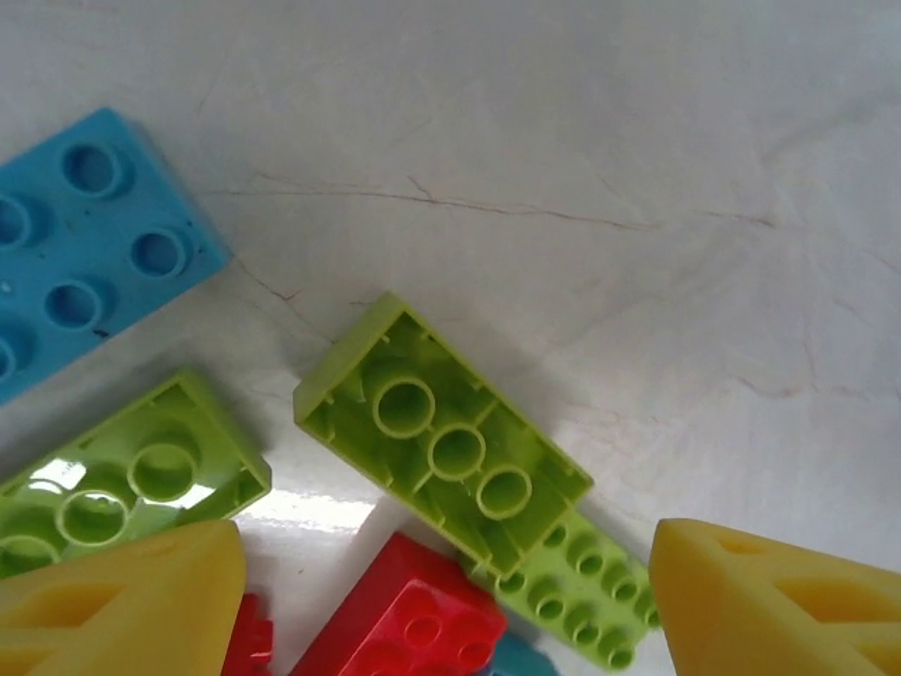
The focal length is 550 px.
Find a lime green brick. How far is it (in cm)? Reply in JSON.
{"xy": [392, 400], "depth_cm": 11.9}
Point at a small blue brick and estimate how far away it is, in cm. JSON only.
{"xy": [104, 240], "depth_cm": 9.3}
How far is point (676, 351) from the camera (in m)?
0.154
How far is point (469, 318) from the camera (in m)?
0.135
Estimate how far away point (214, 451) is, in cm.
11.9
